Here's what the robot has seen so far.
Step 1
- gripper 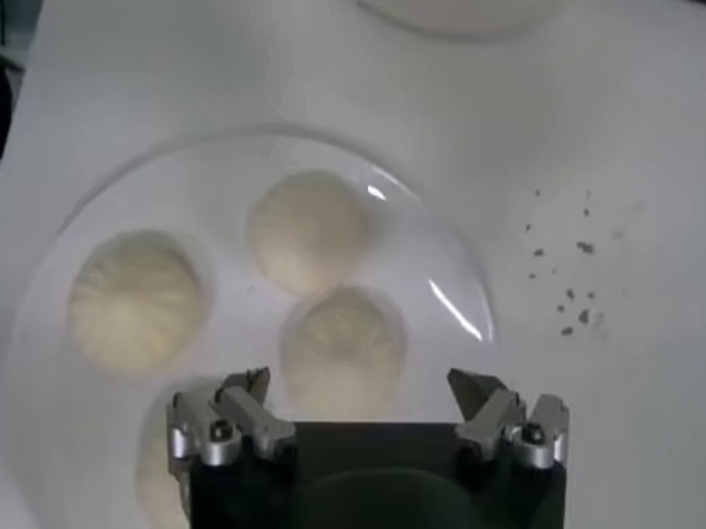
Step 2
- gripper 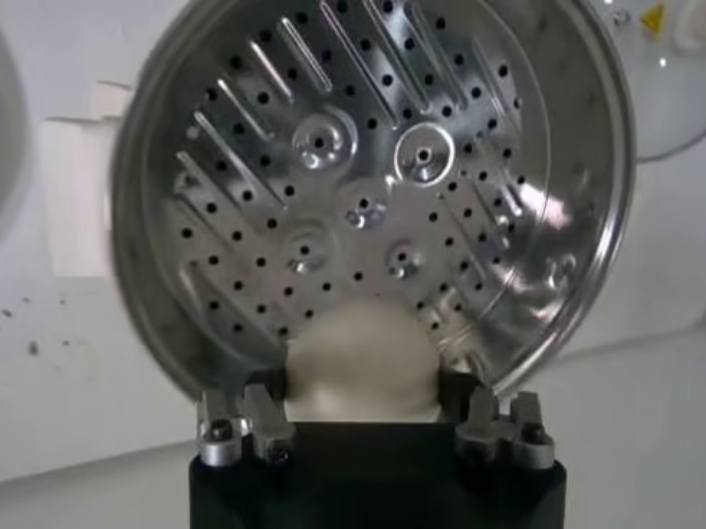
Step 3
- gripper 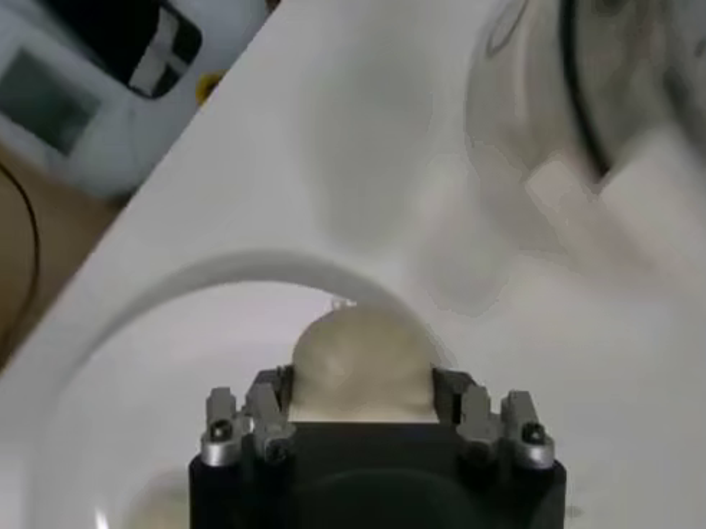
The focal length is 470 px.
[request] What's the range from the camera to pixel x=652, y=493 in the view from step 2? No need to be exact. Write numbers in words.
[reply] forty-four centimetres
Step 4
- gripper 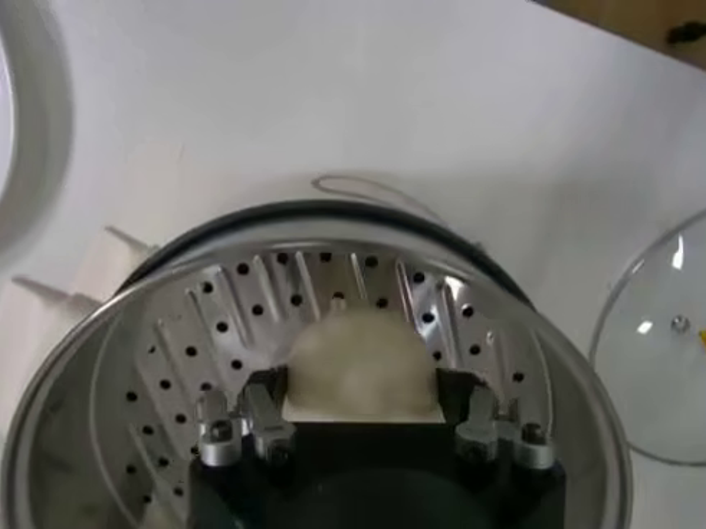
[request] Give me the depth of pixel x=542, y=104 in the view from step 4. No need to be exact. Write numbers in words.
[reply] thirty-eight centimetres
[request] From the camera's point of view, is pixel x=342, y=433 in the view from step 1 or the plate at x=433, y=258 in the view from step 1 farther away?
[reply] the plate at x=433, y=258 in the view from step 1
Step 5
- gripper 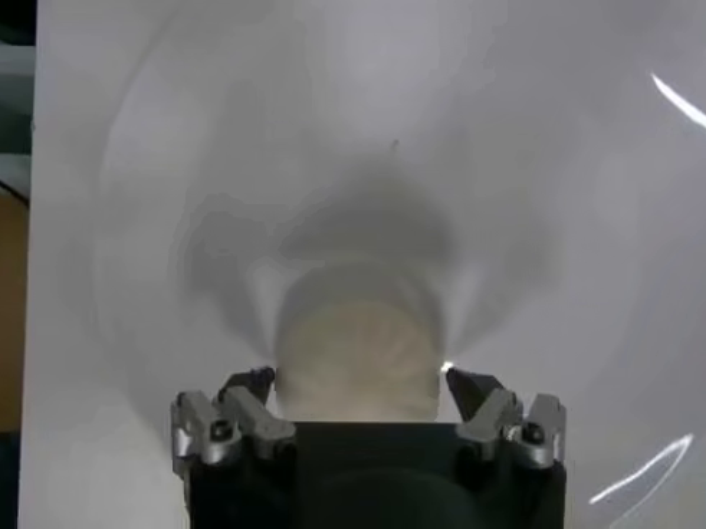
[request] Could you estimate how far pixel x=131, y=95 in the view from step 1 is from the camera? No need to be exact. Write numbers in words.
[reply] thirty-five centimetres
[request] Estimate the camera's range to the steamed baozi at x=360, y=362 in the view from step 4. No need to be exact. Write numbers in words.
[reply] twenty-three centimetres
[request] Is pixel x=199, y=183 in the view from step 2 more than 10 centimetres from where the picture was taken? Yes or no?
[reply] yes
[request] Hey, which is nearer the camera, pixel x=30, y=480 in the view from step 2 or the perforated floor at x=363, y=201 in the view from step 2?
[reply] the perforated floor at x=363, y=201 in the view from step 2
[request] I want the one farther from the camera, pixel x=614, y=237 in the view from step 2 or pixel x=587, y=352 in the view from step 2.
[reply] pixel x=587, y=352 in the view from step 2
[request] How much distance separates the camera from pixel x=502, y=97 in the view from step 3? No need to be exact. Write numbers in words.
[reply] thirty-five centimetres
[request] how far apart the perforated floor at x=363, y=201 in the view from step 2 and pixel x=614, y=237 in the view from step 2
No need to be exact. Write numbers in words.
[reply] sixteen centimetres
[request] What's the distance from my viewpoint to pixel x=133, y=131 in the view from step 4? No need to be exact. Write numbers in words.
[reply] thirty-six centimetres
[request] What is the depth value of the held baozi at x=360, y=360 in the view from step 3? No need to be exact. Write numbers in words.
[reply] twenty-three centimetres
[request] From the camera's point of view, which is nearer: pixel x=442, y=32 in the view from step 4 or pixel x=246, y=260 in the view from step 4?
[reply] pixel x=246, y=260 in the view from step 4
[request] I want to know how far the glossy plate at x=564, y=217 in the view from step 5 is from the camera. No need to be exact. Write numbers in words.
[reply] twenty-five centimetres
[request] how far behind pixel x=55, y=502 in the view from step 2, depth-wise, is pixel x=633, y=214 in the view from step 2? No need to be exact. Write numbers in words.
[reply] eleven centimetres
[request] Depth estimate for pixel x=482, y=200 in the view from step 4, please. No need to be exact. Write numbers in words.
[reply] forty centimetres
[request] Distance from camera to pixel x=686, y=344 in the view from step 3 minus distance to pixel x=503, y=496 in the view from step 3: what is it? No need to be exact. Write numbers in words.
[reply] thirty-one centimetres
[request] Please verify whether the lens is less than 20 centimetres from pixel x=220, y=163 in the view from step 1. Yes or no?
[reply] no
